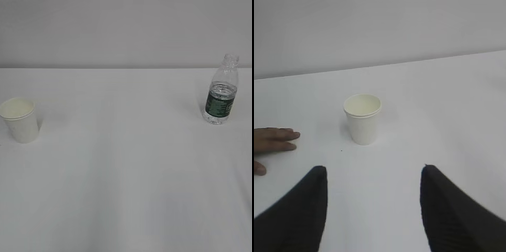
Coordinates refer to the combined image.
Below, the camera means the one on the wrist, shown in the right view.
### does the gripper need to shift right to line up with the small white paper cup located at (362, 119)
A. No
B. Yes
A. No

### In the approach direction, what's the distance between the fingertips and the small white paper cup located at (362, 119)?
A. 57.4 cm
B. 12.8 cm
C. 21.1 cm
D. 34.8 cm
D. 34.8 cm

